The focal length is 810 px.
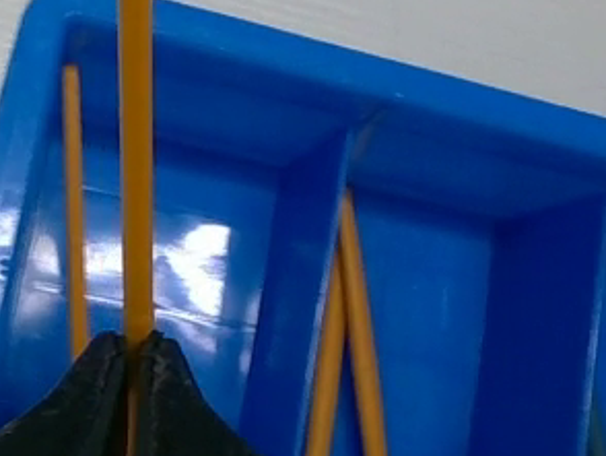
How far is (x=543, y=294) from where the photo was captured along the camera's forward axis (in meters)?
0.272

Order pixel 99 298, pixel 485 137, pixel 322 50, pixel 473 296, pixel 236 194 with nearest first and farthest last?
pixel 322 50 < pixel 485 137 < pixel 99 298 < pixel 236 194 < pixel 473 296

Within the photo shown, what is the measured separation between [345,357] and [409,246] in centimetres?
4.6

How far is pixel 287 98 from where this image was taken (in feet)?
0.716

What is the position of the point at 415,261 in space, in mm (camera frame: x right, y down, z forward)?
(38, 12, 293)

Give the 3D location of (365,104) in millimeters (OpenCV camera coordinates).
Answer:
(15, -32, 215)

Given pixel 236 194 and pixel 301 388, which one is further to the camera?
pixel 236 194

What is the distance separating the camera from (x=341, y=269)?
27.8 centimetres

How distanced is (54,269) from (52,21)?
0.299 ft

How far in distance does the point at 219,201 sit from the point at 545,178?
0.100m

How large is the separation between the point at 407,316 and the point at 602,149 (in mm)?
89

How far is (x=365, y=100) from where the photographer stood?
8.35 inches

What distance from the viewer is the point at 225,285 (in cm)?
26.8

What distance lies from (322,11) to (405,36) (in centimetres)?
3.3

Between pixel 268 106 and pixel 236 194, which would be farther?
pixel 236 194

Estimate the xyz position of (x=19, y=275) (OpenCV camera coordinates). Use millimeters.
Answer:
(-88, 15, 243)

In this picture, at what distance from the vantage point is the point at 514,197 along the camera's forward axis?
272mm

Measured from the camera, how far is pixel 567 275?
0.859 ft

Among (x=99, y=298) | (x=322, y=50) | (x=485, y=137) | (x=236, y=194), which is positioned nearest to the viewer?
(x=322, y=50)

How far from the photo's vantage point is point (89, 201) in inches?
10.03

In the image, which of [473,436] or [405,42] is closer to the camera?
[473,436]

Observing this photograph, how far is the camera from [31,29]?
0.180 m

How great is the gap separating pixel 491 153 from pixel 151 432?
0.166m
